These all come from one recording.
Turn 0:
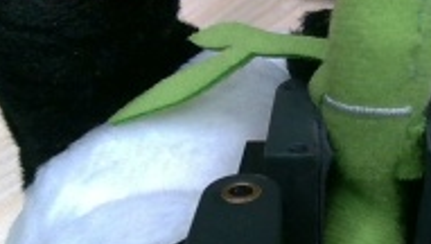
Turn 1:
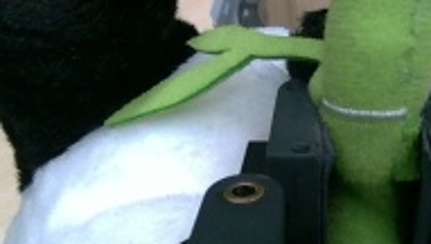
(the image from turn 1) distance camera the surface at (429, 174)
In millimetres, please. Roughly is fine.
73
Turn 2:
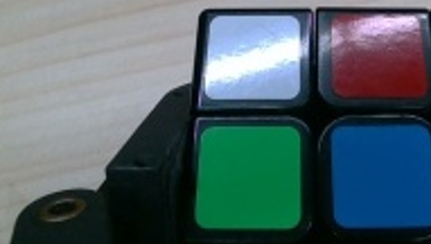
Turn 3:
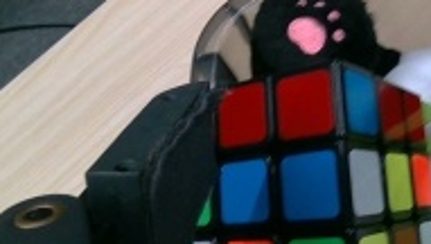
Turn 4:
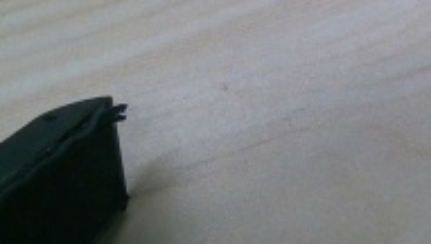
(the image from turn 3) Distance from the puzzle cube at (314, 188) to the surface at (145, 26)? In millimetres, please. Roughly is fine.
288
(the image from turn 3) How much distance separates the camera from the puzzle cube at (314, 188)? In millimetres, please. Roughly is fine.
111
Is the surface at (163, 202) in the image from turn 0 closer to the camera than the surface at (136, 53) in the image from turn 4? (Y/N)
Y
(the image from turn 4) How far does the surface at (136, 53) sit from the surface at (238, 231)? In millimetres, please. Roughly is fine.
48
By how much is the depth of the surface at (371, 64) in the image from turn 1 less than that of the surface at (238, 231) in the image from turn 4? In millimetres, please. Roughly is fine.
22
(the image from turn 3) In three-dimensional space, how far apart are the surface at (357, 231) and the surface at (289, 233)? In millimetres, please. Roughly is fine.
16
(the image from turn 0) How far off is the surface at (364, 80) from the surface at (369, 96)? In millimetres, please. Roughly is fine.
3
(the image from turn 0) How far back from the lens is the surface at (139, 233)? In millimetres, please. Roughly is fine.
83
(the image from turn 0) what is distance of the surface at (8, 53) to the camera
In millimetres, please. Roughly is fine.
101
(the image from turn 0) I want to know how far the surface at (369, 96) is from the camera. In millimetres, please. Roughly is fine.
78
